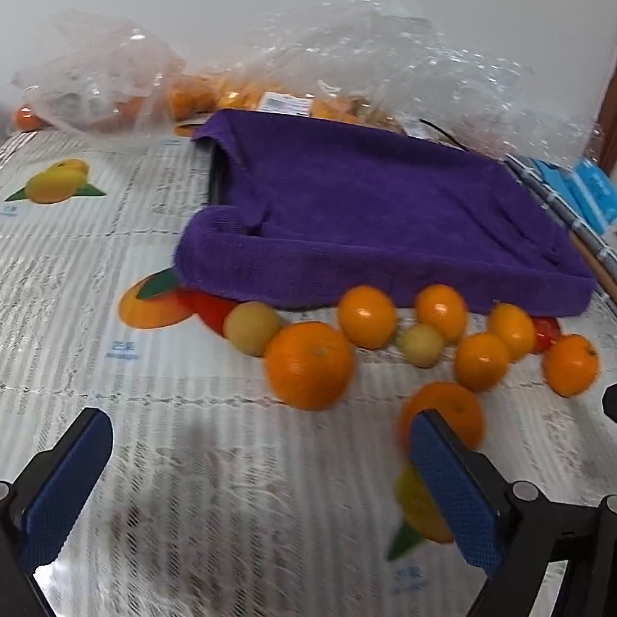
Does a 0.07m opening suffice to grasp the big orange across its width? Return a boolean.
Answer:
true
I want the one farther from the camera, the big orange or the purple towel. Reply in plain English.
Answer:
Looks like the purple towel.
